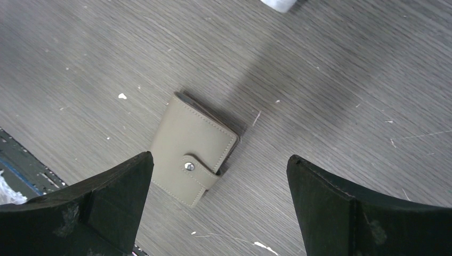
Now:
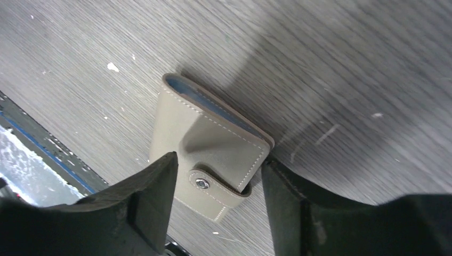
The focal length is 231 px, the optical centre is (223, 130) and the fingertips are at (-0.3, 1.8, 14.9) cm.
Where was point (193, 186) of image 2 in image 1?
[181, 171]
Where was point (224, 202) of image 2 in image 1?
[203, 183]
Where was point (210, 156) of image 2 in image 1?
[197, 144]
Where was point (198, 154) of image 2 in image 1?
[189, 143]
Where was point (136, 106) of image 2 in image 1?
[136, 123]
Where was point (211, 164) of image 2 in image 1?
[197, 150]
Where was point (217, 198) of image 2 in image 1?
[198, 179]
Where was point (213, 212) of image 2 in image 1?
[192, 195]
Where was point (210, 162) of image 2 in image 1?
[196, 149]
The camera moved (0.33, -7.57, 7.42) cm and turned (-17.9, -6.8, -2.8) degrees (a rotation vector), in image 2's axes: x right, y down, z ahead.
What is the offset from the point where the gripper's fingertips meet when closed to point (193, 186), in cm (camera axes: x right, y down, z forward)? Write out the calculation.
Same point in image 1: (181, 171)
Lens distortion: small
Corrected for the turn = (181, 171) rotated by (17.9, 6.8, 2.8) degrees = (209, 97)
Shift in y = 97 - 186 = -89 px
Pixels from centre = 97 - 130 = -33 px
Depth = (focal length × move down - pixels from centre × move ahead) / shift = (231 × (-7.57) - (-33) × 7.42) / (-89) = (-1748.67 - (-244.86)) / (-89) = -1503.81 / (-89) = 16.9 cm
Right of the camera = (x - centre x) × depth / focal length = (193 - 223) × 16.9 / 231 = -2.2 cm
Down from the camera = (y - centre y) × depth / focal length = (186 - 130) × 16.9 / 231 = 4.1 cm
From the fingertips = (right, down, depth) - fingertips = (-2.2, 4.1, 16.9) - (-0.3, 1.8, 14.9) = (-1.9, 2.3, 2.0) cm
Would closing now pinch that exact spot? no
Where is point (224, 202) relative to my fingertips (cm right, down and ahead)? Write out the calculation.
Same point in image 1: (203, 183)
Lens distortion: small
Corrected for the turn = (203, 183) rotated by (17.9, 6.8, 2.8) degrees = (230, 109)
Shift in y = 109 - 202 = -93 px
Pixels from centre = 109 - 130 = -21 px
Depth = (focal length × move down - pixels from centre × move ahead) / shift = (231 × (-7.57) - (-21) × 7.42) / (-93) = (-1748.67 - (-155.82)) / (-93) = -1592.85 / (-93) = 17.1 cm
Right of the camera = (x - centre x) × depth / focal length = (224 - 223) × 17.1 / 231 = 0.1 cm
Down from the camera = (y - centre y) × depth / focal length = (202 - 130) × 17.1 / 231 = 5.3 cm
From the fingertips = (right, down, depth) - fingertips = (0.1, 5.3, 17.1) - (-0.3, 1.8, 14.9) = (0.4, 3.5, 2.2) cm
Would closing now pinch that exact spot? no
